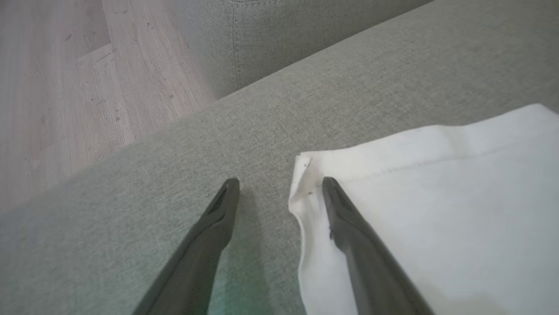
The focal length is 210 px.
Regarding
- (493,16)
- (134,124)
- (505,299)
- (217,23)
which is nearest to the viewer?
(505,299)

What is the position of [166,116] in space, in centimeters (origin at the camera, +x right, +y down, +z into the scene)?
(-30.7, -13.6, 57.7)

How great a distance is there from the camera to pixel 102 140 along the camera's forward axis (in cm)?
56.5

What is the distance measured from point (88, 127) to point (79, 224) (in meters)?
0.641

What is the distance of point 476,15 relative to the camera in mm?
148

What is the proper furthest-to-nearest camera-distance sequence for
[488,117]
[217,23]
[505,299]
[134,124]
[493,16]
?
[134,124] → [217,23] → [493,16] → [488,117] → [505,299]

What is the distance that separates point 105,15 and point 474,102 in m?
1.121

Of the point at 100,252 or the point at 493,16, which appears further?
the point at 493,16

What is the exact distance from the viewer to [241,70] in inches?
10.70

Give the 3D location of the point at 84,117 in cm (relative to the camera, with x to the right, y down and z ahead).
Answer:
(-56.5, -14.2, 59.6)

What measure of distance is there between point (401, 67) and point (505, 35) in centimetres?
7.8

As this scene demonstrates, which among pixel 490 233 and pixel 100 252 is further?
pixel 100 252

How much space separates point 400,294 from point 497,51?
0.551 feet

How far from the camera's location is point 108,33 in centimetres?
71.8

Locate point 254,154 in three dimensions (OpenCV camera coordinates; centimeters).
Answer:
(-1.4, -0.7, 12.1)

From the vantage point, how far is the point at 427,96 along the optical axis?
12.0 cm

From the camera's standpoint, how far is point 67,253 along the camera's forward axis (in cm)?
10.9

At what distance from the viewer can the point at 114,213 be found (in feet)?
0.400

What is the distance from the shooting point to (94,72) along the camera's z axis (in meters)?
0.655

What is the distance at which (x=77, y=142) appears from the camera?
568 mm

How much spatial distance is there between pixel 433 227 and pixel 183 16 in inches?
15.26

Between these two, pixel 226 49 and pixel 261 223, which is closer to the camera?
pixel 261 223

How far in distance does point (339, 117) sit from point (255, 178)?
2.31 inches
